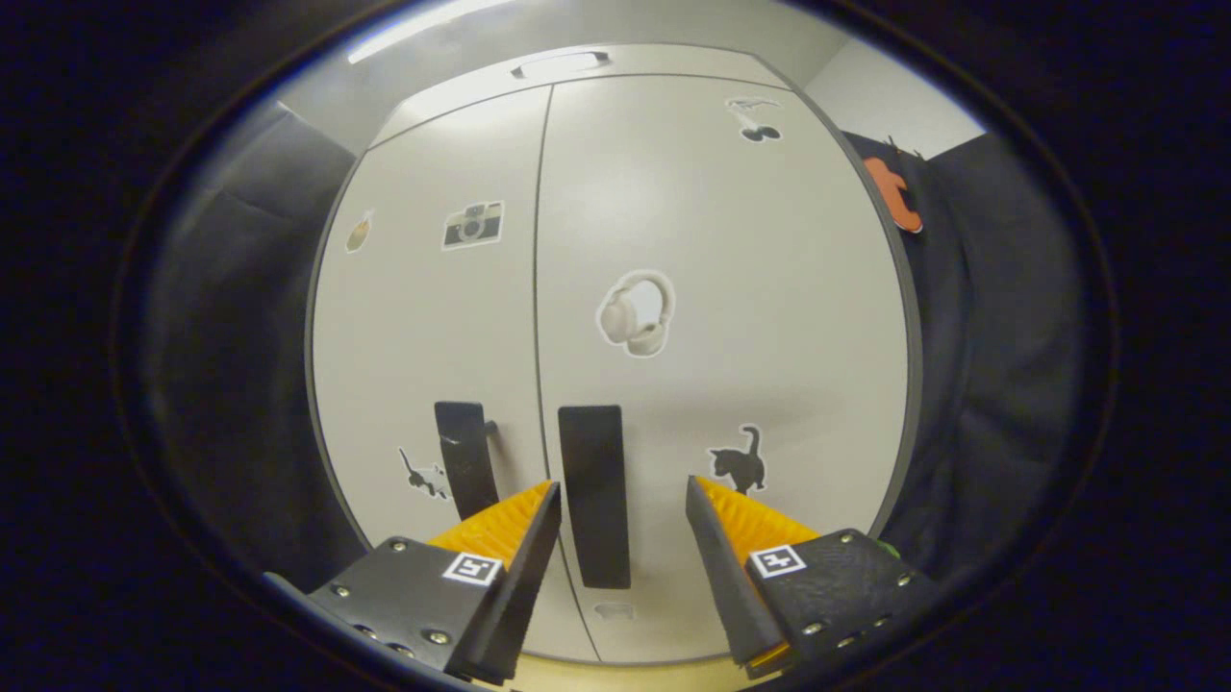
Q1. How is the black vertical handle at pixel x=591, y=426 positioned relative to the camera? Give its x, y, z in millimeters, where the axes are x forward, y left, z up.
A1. [141, 12, -39]

